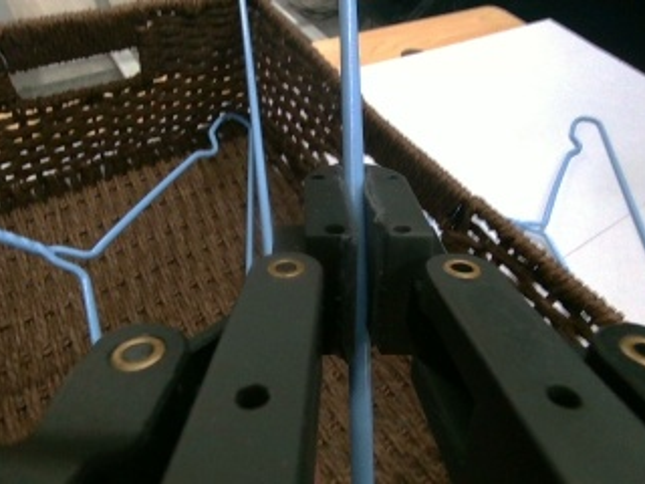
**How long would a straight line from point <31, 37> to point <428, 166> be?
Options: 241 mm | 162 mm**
241 mm

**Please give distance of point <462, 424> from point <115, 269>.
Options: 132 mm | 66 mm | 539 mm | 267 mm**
267 mm

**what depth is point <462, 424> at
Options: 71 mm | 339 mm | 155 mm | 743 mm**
71 mm

